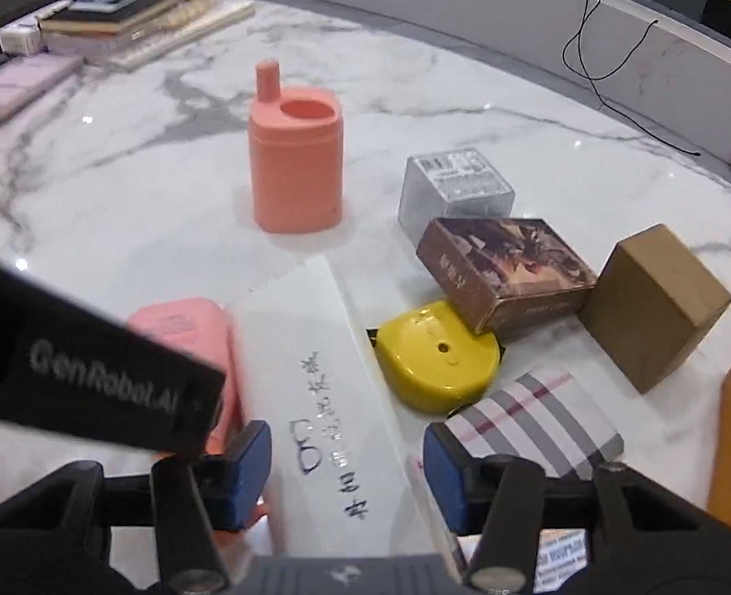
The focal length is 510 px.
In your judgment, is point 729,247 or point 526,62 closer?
point 729,247

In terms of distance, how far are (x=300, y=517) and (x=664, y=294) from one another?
183 mm

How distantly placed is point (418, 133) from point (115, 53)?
1.112ft

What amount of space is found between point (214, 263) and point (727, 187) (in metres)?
0.453

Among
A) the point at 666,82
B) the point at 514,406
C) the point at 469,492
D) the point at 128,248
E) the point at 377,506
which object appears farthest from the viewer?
the point at 666,82

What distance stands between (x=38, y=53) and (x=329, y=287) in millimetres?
544

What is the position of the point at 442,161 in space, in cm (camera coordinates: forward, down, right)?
(28.3, -7.7, 4.4)

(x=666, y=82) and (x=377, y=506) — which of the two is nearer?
(x=377, y=506)

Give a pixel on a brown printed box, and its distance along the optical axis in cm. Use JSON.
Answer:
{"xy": [501, 275], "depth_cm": 22.9}

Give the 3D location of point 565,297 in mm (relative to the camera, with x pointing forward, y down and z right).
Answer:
(244, 0, 99)

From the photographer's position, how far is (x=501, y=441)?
7.72 inches

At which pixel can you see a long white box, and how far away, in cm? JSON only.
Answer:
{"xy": [330, 397], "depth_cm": 17.7}

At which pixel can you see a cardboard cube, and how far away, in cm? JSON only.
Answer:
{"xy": [655, 305], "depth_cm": 21.7}

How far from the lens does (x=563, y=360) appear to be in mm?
255

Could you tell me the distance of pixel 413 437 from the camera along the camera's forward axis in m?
0.224

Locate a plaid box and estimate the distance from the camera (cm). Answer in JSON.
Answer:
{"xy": [536, 424], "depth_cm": 20.3}

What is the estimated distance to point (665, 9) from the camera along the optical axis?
1297 millimetres

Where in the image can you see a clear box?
(457, 190)

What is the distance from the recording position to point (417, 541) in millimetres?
142

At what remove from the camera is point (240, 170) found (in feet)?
1.141

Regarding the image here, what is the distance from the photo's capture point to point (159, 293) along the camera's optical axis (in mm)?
271

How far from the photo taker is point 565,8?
1344 millimetres

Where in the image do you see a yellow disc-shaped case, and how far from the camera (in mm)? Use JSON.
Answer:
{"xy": [435, 356], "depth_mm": 224}
